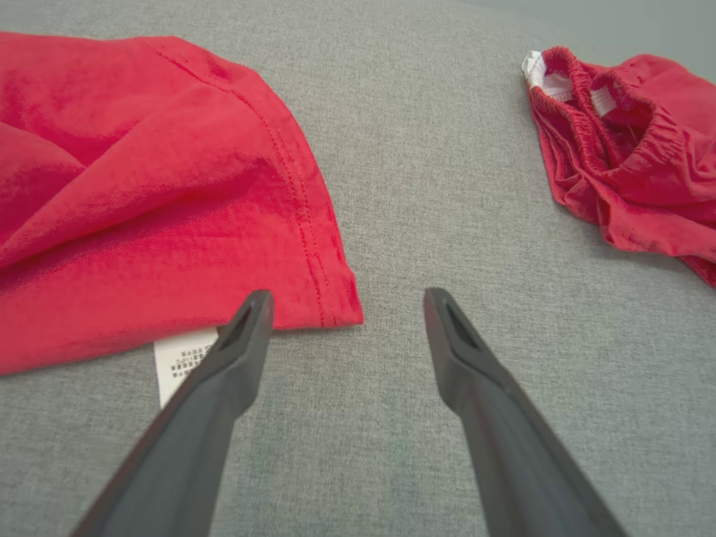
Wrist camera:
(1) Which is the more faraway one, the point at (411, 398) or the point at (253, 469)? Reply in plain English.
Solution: Given the point at (411, 398) and the point at (253, 469), the farther one from the lens is the point at (411, 398).
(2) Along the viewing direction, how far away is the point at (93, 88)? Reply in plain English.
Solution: The image puts the point at (93, 88) at a depth of 6.8 inches.
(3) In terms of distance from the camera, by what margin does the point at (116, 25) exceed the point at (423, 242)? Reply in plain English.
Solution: Seen from the camera, the point at (116, 25) lies further off than the point at (423, 242) by about 1.4 inches.
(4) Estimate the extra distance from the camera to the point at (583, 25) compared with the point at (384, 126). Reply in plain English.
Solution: The point at (583, 25) is more remote from the camera than the point at (384, 126) by 6.1 inches.
